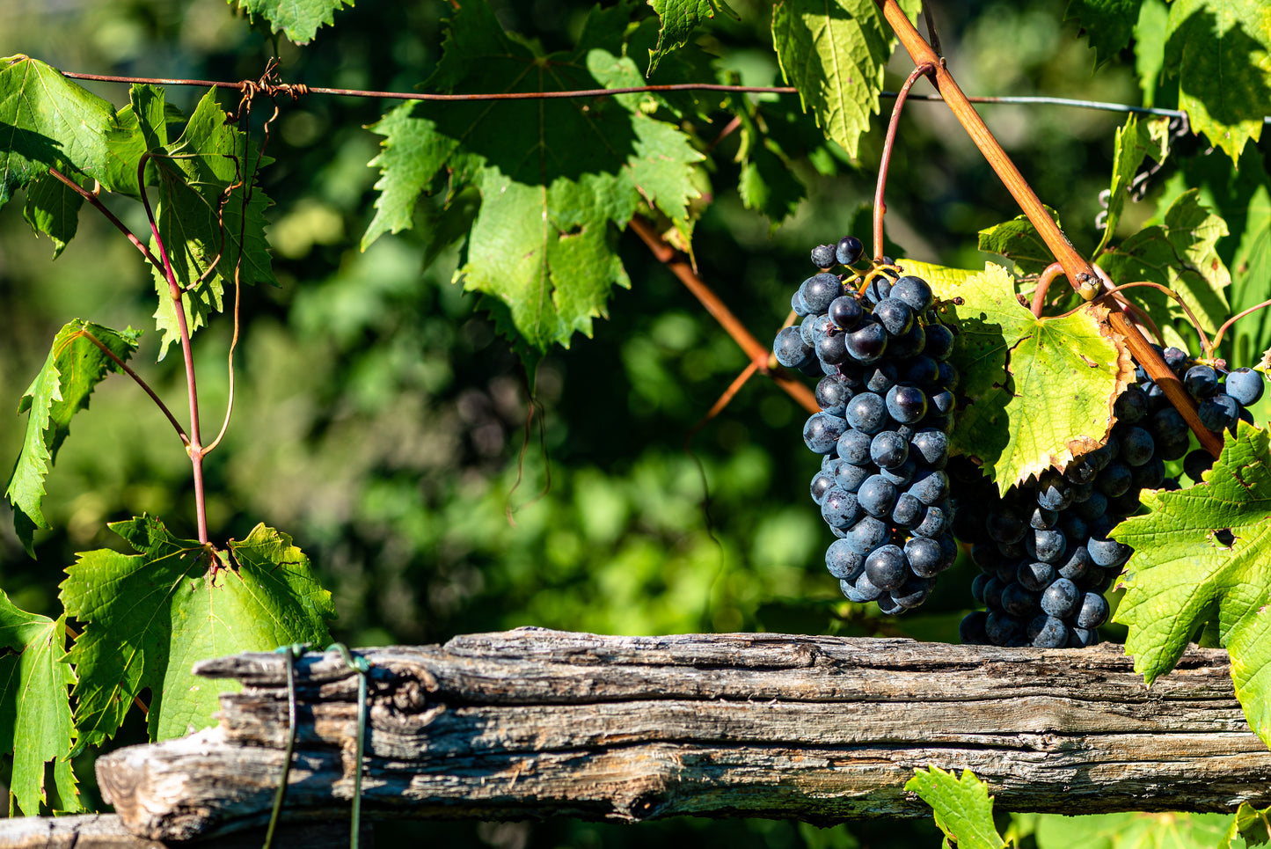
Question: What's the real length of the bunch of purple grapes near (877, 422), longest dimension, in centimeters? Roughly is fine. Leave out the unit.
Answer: 14

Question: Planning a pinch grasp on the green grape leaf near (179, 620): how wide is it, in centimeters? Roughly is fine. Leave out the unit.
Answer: 10

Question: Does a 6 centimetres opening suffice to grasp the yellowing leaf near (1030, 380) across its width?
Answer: No.

